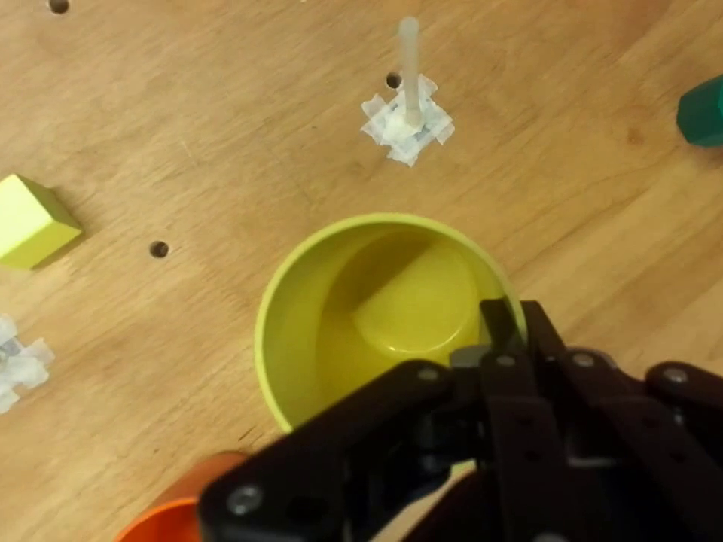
### How far from the camera would you say the point at [567, 41] is? Give it in centimeters.
32.2 cm

### How far from the camera would you say the point at [173, 203] is? Give it in centimeters.
30.6 cm

### How far from the camera would you say the point at [296, 154] is? Give it in centimeters.
31.1 cm

### How far from the camera would you say the point at [163, 406] is? Give it in centimeters.
30.9 cm

### How far from the camera would you say the point at [13, 174] is? Give it in centimeters.
27.2 cm

### How far from the camera would you say the point at [218, 159] is? Give it in centimeters.
30.8 cm

### what is distance of the point at [330, 510] to the camera
Give it in centimeters.
8.6 cm

### From the point at [330, 510], how far is the point at [218, 159]? Give it in centimeters.
25.3 cm

